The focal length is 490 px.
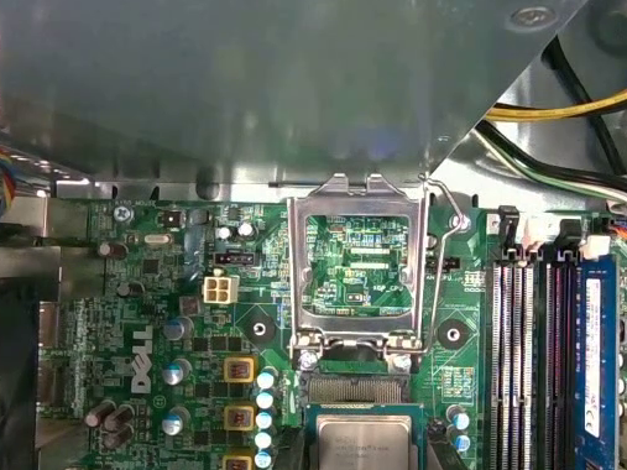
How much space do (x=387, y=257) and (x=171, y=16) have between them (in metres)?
0.136

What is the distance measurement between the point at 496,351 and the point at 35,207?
174 mm

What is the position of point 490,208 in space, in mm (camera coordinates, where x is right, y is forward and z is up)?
(69, 188, 10)

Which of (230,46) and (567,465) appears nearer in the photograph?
(230,46)

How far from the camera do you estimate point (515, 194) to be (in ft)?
0.643

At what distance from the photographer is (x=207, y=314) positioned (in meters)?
0.193

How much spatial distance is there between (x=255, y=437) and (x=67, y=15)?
158mm

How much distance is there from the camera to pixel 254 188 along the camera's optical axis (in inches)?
7.88

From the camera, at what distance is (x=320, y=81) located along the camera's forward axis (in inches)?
3.52

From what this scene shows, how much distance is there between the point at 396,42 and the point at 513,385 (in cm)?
15.2

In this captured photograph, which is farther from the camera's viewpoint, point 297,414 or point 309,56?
point 297,414

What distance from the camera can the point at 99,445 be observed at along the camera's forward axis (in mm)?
192

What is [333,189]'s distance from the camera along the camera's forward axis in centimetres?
16.7

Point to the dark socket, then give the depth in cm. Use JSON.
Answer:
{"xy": [356, 384], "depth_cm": 18.4}

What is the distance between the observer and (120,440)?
18.5cm

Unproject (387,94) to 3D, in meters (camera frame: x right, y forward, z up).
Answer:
(0.014, 0.094, 0.027)

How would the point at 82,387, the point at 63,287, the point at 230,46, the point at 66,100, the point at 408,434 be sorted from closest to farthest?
the point at 230,46 → the point at 66,100 → the point at 408,434 → the point at 63,287 → the point at 82,387

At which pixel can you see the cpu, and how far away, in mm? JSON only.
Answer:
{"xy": [362, 465], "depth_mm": 150}

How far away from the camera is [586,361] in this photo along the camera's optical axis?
0.539 feet

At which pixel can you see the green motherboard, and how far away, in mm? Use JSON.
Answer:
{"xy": [191, 323], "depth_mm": 193}
